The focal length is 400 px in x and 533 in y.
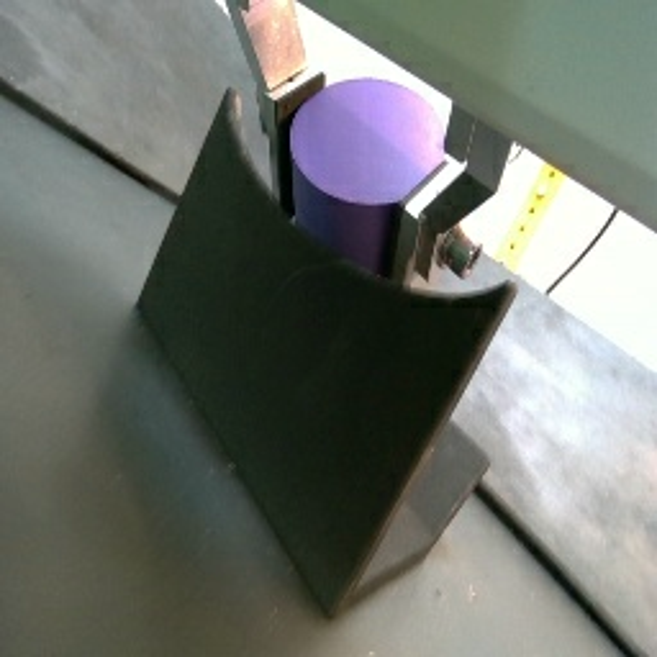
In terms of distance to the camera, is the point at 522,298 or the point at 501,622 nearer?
the point at 501,622

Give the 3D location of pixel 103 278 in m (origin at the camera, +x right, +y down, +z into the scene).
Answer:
(-0.089, -0.016, 0.163)

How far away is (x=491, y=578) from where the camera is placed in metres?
0.189

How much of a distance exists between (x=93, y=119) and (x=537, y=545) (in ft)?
1.328

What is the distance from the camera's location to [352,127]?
0.129 metres

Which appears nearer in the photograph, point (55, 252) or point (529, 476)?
point (55, 252)

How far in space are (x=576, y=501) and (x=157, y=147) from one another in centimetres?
40.4

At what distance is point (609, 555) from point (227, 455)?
0.271m

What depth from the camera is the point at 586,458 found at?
302 millimetres

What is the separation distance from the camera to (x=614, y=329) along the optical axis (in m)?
0.456

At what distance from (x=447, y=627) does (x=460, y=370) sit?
78 mm

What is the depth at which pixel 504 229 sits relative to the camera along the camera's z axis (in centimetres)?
54.1

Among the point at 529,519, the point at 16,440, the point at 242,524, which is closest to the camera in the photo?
the point at 16,440

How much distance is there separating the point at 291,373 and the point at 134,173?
0.977 feet

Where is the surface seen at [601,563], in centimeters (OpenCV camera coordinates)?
(18.3, 11.3, 25.9)

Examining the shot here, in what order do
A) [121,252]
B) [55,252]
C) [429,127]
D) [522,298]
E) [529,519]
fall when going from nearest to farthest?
[429,127]
[55,252]
[121,252]
[529,519]
[522,298]

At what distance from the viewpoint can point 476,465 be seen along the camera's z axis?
0.176 metres

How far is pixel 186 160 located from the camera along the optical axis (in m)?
0.394

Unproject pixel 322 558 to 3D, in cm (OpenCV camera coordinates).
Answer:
(0.0, 4.4, 10.4)

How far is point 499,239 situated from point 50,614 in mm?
570

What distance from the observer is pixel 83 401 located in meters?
0.101

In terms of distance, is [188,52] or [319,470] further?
[188,52]

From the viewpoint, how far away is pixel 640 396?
33.6 cm
